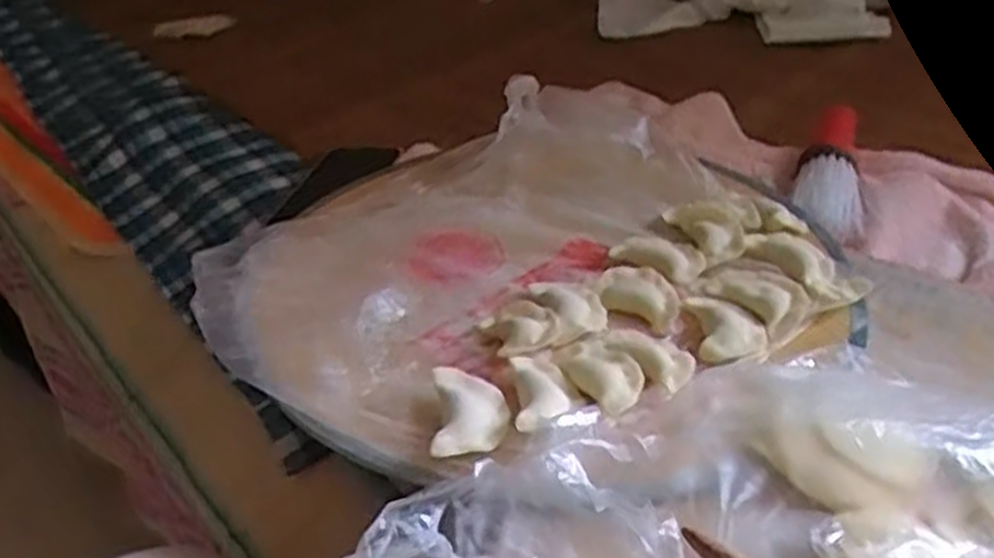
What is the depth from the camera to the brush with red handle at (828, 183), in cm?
61.1
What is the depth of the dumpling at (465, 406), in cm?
39.7
